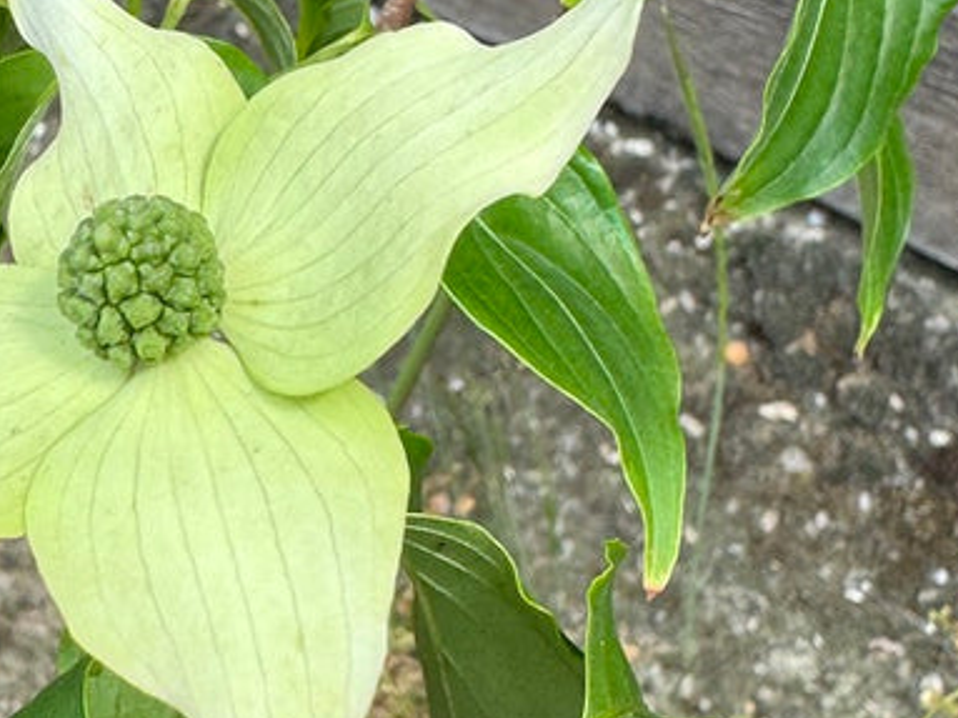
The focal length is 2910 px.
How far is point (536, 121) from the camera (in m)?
0.27
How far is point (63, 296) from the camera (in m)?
0.29
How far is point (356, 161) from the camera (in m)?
0.28
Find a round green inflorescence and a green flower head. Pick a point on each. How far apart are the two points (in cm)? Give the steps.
Round green inflorescence: pixel (141, 278), depth ≈ 28.6 cm
Green flower head: pixel (168, 401), depth ≈ 28.1 cm
Offset across the image ≈ 1.2 cm
Depth offset = 28.6 - 28.1 = 0.5 cm
Straight-line distance = sqrt(offset across the image^2 + depth offset^2) = sqrt(1.2^2 + 0.5^2) = 1.3 cm
